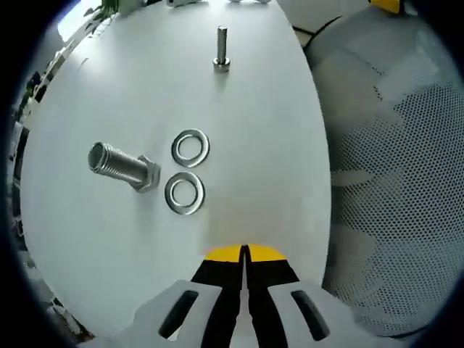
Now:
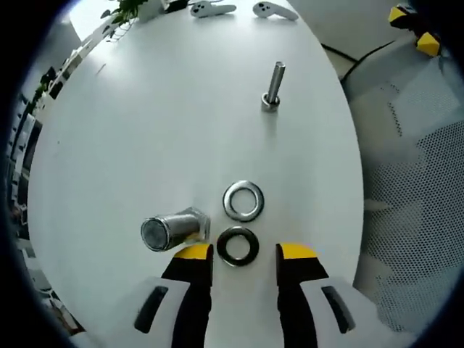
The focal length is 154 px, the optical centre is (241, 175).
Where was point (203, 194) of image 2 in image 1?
[155, 145]
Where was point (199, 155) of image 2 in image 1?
[155, 113]
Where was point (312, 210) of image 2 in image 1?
[262, 156]
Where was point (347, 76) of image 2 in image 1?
[310, 43]
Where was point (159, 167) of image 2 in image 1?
[123, 128]
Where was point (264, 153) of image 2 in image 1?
[212, 105]
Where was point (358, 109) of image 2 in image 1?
[322, 73]
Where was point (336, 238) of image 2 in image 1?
[295, 190]
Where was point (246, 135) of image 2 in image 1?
[198, 93]
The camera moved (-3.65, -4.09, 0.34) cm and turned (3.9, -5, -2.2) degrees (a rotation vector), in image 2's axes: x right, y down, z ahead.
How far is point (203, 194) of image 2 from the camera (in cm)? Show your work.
In image 1: (155, 145)
Lens distortion: too large to triangulate
Estimated depth ≈ 13.7 cm
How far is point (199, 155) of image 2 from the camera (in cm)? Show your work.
In image 1: (155, 113)
Lens distortion: too large to triangulate
Estimated depth ≈ 14.6 cm
